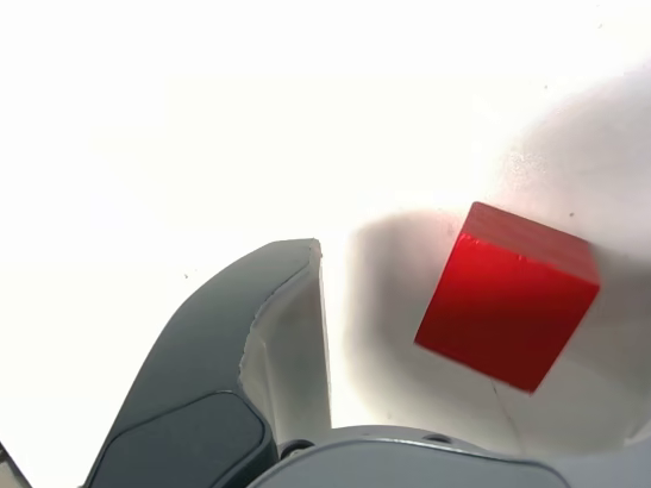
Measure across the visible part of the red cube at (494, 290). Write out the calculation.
True size: about 3.6 cm
Edge pixels: (444, 268), (577, 326)
Size in the image = sqrt((577 - 444)^2 + (326 - 268)^2) = 145 px
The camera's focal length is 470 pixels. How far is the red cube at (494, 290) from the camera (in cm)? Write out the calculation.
Depth = focal length * true size / size in the image = 470 * 3.6 / 145 = 11.7 cm
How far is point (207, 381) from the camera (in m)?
0.077
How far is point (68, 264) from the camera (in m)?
0.261
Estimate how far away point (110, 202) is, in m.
0.230
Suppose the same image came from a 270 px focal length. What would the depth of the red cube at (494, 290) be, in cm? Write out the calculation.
Depth = focal length * true size / size in the image = 270 * 3.6 / 145 = 6.7 cm
